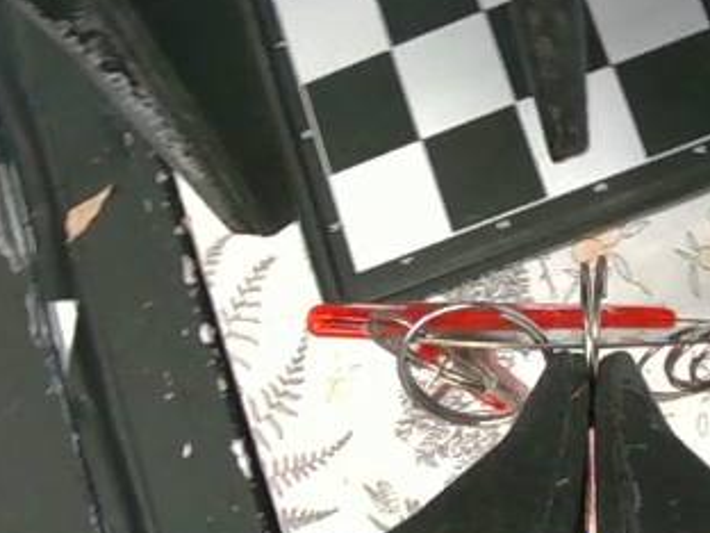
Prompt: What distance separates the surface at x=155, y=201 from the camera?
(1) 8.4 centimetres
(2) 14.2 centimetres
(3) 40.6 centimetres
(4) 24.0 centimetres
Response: 3

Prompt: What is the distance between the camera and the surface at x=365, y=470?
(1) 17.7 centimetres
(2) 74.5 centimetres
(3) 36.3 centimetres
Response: 3

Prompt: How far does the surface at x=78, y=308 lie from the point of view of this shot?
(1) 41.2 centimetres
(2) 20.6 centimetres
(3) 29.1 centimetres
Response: 1

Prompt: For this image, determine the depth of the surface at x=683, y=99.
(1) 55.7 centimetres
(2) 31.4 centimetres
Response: 2

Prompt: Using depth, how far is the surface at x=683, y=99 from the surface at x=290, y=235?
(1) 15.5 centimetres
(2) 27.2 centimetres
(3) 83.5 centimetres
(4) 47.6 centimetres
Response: 1

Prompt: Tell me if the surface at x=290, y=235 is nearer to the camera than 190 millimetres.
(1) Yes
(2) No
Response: 2

